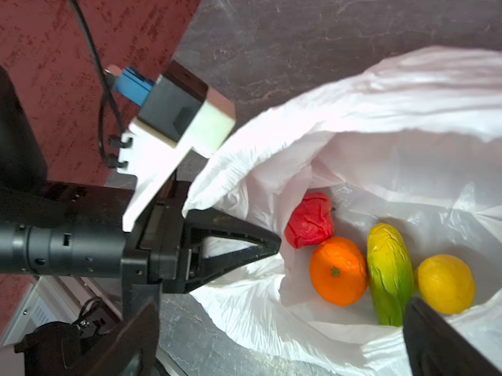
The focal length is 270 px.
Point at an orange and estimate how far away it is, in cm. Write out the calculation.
Pixel: (336, 267)
Opposite edges: (315, 289), (362, 255)
Span in pixels = sqrt((362 - 315)**2 + (289 - 255)**2) = 58 px
Physical span ~ 6.7 cm
Depth = focal length * physical span / span in pixels = 270 * 6.7 / 58 = 31.2 cm
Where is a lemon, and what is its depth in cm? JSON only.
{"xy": [443, 274], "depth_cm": 27.2}
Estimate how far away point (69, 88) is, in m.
0.557
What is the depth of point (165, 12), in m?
0.683
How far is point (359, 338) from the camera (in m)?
0.232
